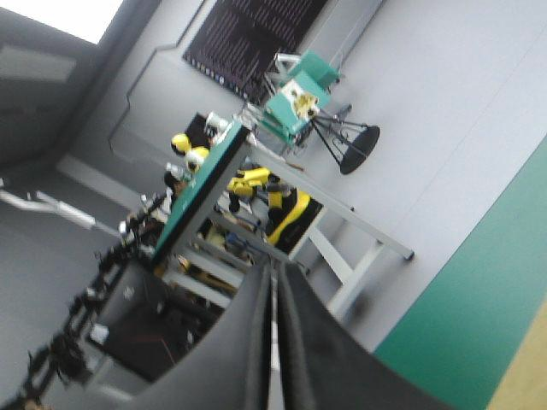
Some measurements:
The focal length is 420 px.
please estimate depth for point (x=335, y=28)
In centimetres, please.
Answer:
571.7 cm
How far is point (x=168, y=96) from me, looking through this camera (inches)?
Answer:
245.9 in
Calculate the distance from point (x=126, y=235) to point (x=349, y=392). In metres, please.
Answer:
2.091 m
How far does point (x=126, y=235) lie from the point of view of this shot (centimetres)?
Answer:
202.2 cm
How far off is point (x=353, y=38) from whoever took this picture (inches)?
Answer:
224.1 in
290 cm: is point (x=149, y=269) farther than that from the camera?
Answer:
no
